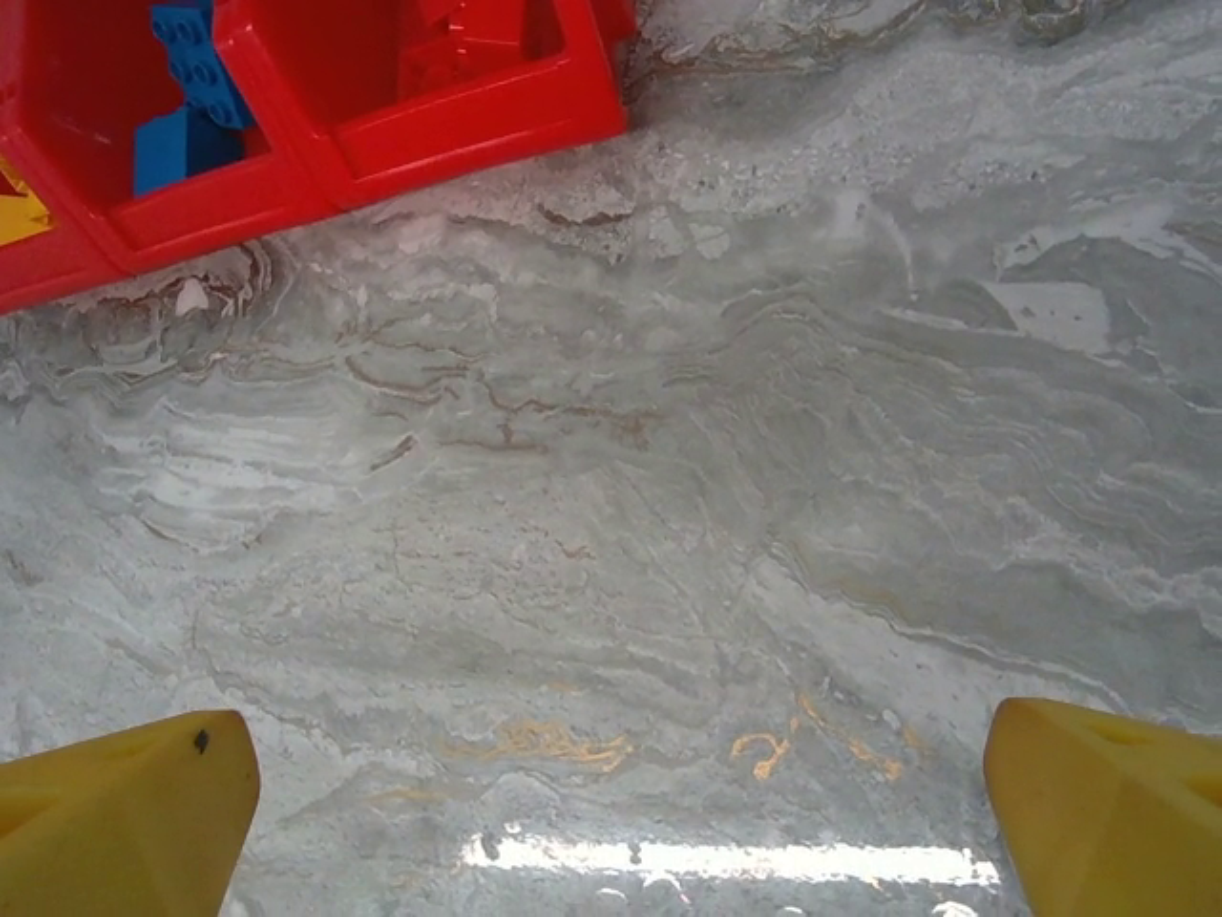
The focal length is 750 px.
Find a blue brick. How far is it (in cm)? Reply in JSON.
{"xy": [180, 144], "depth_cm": 32.0}
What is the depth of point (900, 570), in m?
0.225
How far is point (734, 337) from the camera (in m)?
0.253
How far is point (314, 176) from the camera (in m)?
0.278
